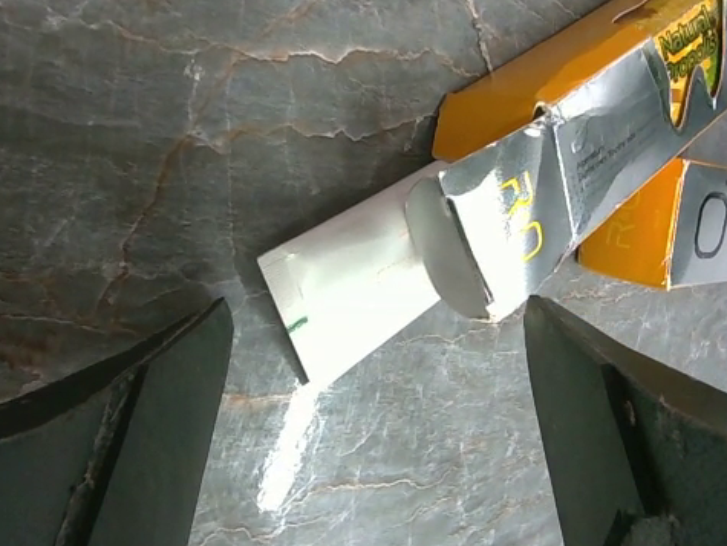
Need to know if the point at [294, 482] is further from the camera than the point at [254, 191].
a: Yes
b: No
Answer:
a
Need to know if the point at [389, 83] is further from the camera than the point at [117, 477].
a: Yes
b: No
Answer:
a
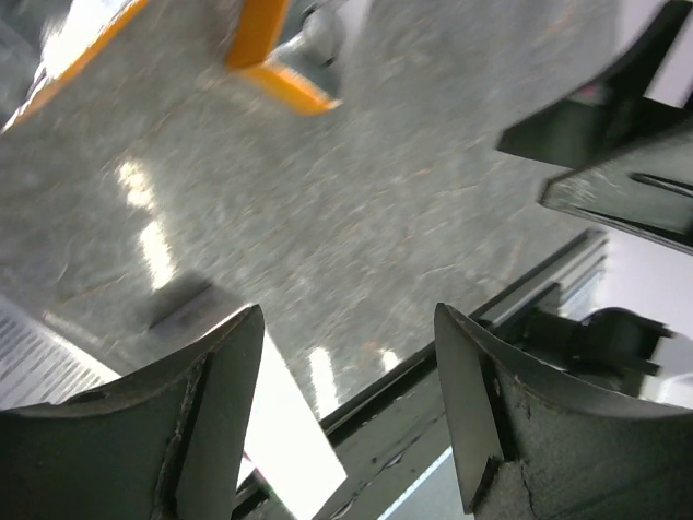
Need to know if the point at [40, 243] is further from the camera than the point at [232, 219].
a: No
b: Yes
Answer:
a
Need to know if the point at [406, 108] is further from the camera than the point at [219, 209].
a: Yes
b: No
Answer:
a
